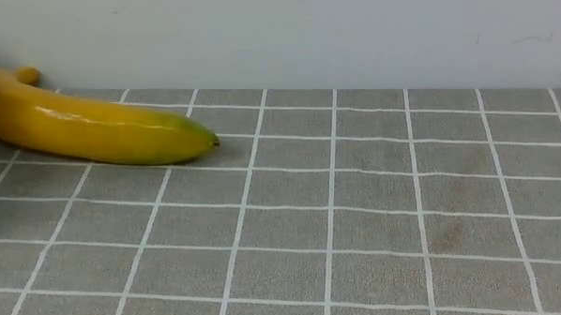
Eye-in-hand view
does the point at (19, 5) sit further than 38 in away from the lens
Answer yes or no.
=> no
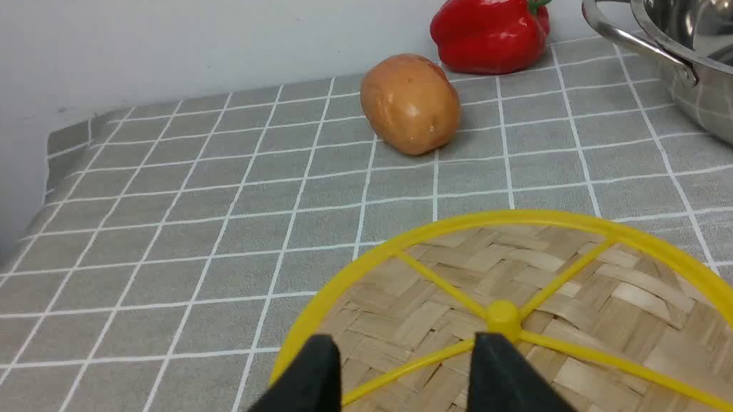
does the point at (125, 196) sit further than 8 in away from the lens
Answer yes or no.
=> yes
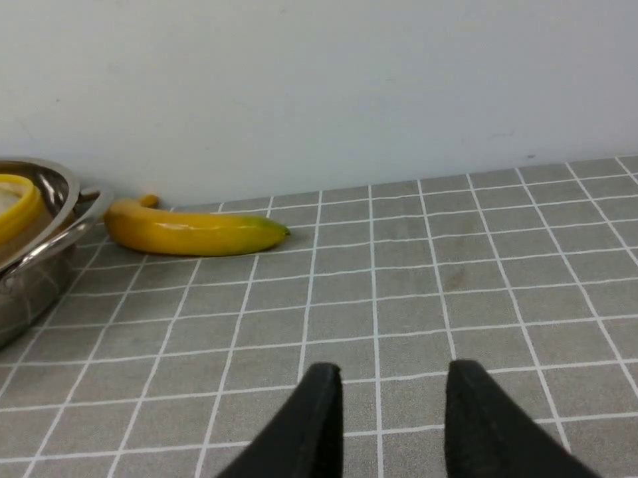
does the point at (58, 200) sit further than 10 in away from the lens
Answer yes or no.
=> yes
